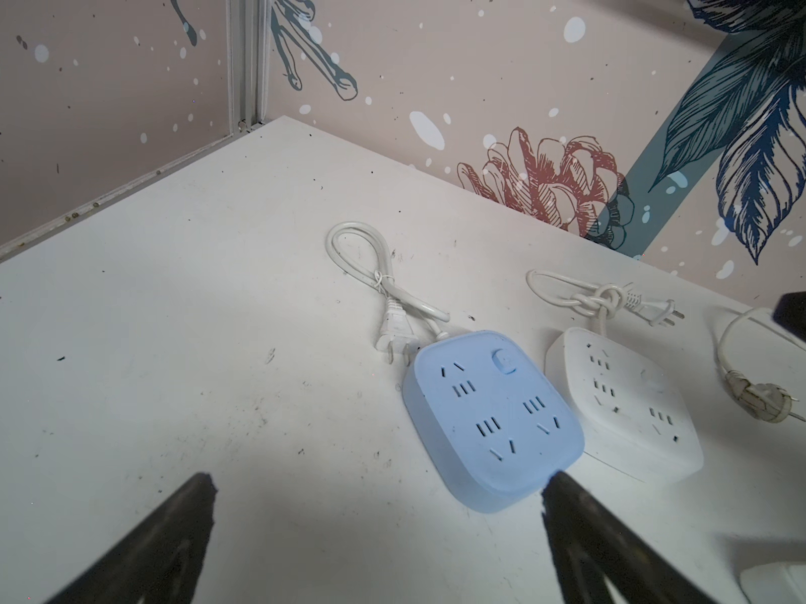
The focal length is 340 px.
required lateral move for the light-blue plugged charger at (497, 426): right
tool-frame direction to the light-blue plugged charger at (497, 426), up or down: down
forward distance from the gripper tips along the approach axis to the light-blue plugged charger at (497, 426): 86 millimetres
